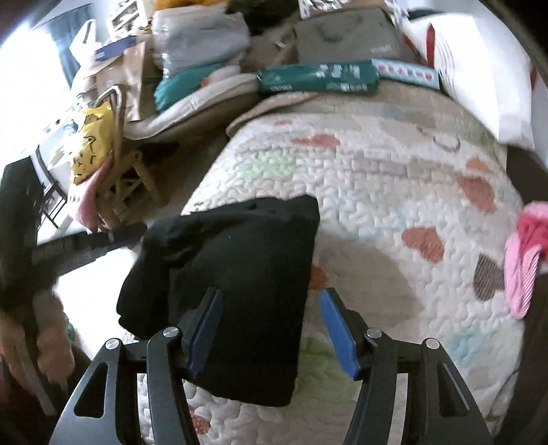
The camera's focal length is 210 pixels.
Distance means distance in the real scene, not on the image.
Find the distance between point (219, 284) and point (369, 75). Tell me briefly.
Straight-line distance, point (219, 284) to point (369, 75): 0.577m.
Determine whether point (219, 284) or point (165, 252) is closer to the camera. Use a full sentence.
Of point (219, 284) and point (165, 252), the lower depth value goes to point (219, 284).
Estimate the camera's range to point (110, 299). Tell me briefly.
From the viewpoint of this photo, point (110, 299) is 0.633m away.
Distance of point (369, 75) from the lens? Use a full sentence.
From where the picture was taken, point (369, 75) is about 0.377m away.
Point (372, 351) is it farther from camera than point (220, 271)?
No.
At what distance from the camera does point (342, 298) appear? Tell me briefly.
The z-distance from the camera to point (342, 298) is 0.200m.
